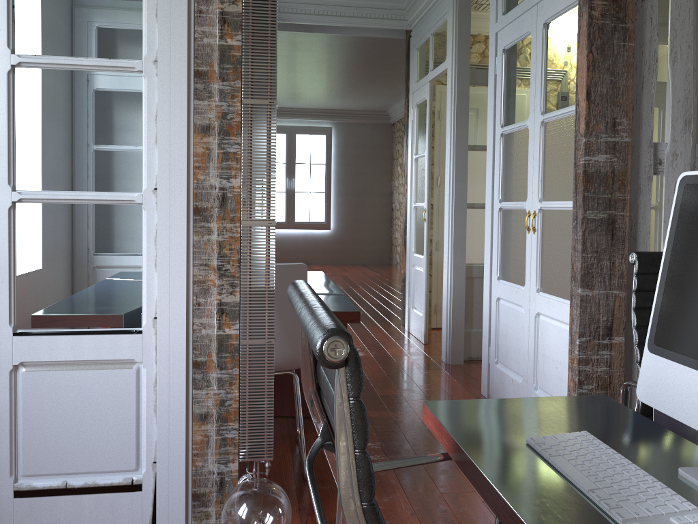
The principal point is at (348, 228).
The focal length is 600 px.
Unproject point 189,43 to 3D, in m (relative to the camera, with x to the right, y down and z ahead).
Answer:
(-0.52, -0.61, 1.99)

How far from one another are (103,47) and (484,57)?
4400 millimetres

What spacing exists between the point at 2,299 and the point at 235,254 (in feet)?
2.45

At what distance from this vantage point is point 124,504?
6.59 ft

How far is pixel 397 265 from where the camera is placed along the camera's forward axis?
11442 millimetres

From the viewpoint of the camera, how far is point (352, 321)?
2.82m

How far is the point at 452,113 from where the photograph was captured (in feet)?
14.4

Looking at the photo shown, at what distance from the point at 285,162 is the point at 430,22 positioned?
6.89 metres

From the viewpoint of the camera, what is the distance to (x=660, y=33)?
4708 mm

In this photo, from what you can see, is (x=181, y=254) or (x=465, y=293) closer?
(x=181, y=254)

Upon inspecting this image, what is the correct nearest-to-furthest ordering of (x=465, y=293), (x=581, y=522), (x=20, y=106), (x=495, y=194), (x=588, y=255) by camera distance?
(x=581, y=522)
(x=20, y=106)
(x=588, y=255)
(x=495, y=194)
(x=465, y=293)

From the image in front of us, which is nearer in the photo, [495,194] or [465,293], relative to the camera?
[495,194]

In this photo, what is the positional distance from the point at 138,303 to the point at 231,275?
321 mm

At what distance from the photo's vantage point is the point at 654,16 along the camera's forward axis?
2.15 metres

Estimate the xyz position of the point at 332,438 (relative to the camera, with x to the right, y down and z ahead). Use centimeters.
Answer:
(-3, 36, 103)

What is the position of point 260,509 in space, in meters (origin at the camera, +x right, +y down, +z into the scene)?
(-0.26, 0.83, 1.79)

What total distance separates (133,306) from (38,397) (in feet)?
1.38

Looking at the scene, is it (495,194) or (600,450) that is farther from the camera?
(495,194)

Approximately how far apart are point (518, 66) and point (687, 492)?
2.76m

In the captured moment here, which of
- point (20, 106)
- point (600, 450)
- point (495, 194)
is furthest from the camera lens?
point (495, 194)

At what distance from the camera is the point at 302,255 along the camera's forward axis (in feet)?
38.6

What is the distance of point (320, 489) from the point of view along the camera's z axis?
2446 mm

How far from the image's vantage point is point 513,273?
3338 mm
